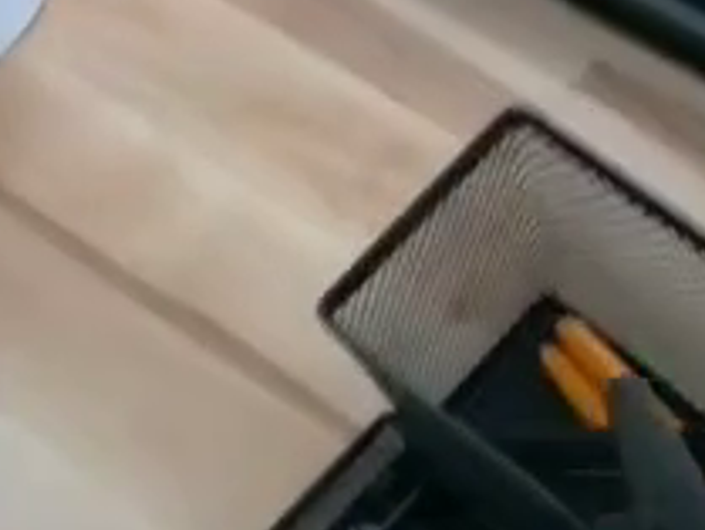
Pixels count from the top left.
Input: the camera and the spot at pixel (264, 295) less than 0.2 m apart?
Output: no
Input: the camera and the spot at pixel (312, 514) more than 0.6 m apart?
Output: no
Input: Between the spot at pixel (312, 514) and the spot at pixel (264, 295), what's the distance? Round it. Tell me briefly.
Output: The distance is about 0.07 m.
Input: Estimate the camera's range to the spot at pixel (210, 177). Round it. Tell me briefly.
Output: 0.32 m, roughly.
